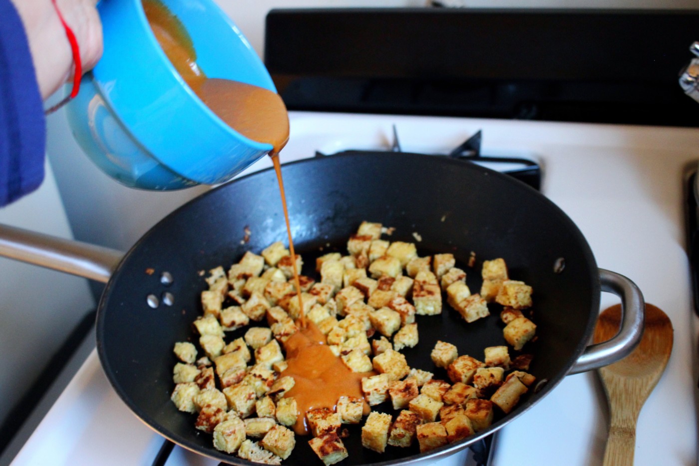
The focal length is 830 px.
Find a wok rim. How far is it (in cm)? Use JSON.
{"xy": [403, 460], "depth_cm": 46.4}
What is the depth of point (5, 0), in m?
0.400
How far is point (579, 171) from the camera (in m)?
0.705
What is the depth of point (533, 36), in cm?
72.9
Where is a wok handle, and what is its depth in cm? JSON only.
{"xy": [627, 324], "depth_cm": 49.8}
